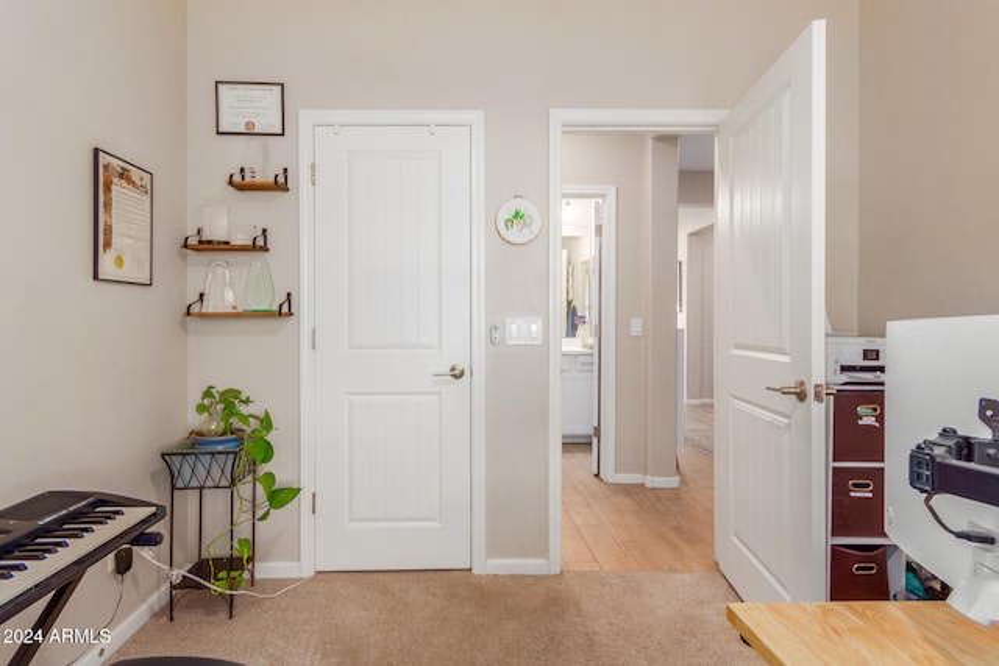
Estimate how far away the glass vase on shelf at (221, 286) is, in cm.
254.5
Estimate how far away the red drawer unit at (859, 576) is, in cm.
197.9
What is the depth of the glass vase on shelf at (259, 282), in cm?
253.9
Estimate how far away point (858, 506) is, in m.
1.971
